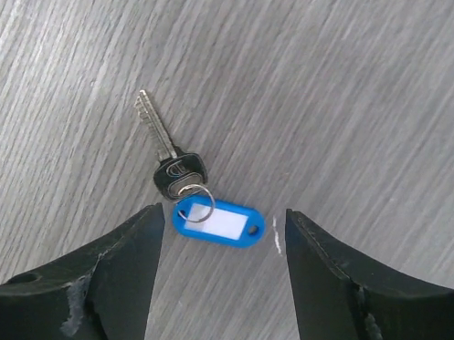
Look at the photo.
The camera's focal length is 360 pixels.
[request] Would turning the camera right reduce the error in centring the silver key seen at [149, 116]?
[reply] no
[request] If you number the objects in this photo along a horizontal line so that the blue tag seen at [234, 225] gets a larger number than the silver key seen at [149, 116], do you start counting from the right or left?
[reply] left
